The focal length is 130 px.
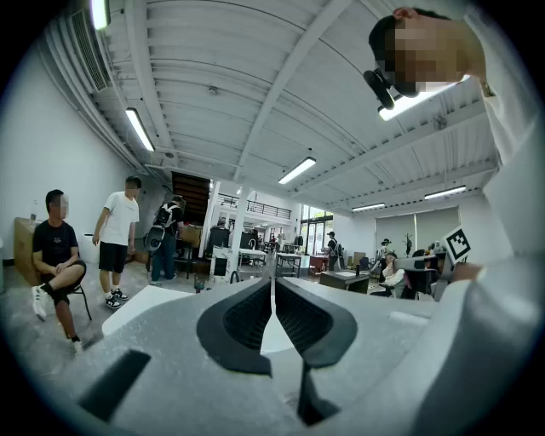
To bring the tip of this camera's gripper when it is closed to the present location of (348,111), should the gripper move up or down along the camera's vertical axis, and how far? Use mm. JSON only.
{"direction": "up", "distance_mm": 1388}

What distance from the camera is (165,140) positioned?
6.199 feet

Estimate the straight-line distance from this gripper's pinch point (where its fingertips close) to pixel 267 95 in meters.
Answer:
1.724

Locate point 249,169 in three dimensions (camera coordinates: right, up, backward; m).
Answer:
(-0.560, 1.132, -3.117)

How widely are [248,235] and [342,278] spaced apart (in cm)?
273.4

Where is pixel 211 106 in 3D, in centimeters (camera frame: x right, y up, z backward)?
(-84.9, 155.0, -140.2)

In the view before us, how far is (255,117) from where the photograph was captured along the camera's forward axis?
1.597 meters

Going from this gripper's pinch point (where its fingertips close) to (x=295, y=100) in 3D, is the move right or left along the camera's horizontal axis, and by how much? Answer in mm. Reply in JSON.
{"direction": "right", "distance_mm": 298}

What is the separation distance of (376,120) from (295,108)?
113.6cm

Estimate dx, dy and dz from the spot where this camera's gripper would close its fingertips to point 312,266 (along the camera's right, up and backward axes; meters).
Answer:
(1.446, -1.750, -4.068)

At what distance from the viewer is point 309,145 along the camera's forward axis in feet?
6.638

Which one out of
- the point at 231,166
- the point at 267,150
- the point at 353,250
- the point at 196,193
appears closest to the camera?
the point at 267,150

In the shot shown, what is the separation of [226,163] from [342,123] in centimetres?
228.2

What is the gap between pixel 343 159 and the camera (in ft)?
7.229

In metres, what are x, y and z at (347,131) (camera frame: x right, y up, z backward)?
(1.137, 1.248, -1.562)

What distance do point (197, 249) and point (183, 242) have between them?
789 mm

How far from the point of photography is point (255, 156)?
2.541 m

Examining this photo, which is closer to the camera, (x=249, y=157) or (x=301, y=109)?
(x=301, y=109)

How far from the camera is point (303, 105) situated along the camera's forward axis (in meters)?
1.309

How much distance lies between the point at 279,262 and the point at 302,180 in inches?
103.08

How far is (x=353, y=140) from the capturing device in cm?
169.2

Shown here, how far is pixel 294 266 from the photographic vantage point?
3979mm

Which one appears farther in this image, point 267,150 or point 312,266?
point 312,266

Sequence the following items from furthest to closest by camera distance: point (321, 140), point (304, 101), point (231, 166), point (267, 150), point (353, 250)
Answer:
point (353, 250), point (231, 166), point (267, 150), point (321, 140), point (304, 101)

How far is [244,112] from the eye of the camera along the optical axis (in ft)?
5.027

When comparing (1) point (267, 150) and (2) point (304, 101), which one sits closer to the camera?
(2) point (304, 101)

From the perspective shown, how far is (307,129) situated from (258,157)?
3.942 feet
